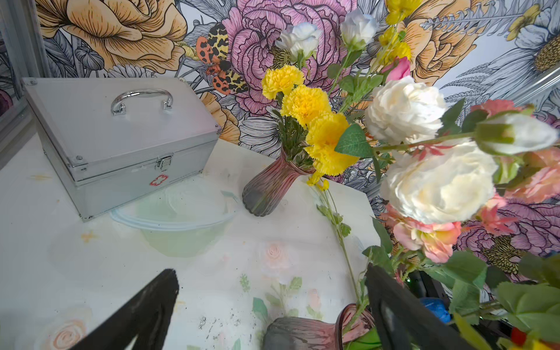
Pushing the red emblem to the green leaf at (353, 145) moves it, in depth from the camera, closer
Moving the green leaf over to the red emblem requires a horizontal shift in the frame to the left.
The vertical direction in the image that takes the gripper away from the green leaf is down.
